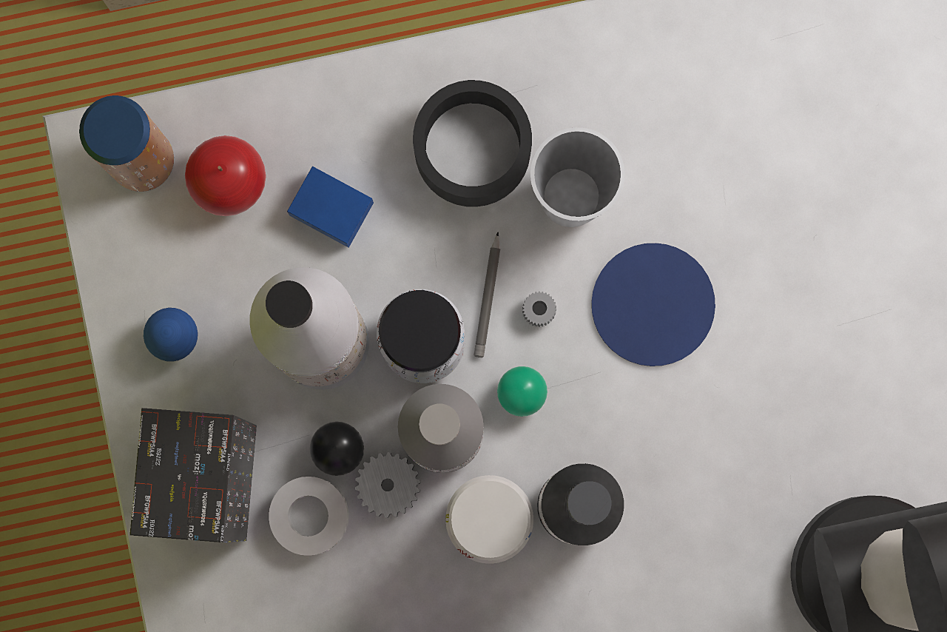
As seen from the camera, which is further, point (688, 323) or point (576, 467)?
point (688, 323)

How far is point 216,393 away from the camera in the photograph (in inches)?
66.72

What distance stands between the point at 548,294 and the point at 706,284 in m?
0.128

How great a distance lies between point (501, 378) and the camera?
1669mm

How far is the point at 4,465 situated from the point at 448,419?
0.949 m

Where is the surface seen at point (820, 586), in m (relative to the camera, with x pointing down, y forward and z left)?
(0.204, 1.596, -0.262)

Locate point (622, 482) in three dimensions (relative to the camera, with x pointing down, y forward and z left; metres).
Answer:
(0.133, 1.687, -0.119)

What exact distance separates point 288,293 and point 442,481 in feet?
1.107

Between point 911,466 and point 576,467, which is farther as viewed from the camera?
point 911,466

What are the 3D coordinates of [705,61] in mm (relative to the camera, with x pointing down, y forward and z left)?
(-207, 1720, -189)

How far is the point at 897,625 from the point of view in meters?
1.481

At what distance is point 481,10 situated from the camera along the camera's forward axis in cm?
240.3

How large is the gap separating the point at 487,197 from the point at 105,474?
847mm

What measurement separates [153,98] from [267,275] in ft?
0.566

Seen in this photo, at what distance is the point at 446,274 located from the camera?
170.4 cm

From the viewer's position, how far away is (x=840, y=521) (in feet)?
5.408

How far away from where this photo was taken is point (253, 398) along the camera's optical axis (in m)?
1.694

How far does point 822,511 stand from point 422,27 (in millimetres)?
937

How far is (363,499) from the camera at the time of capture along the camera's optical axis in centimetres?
167.0

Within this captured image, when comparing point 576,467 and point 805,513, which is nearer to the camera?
point 576,467

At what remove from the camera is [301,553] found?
1663mm
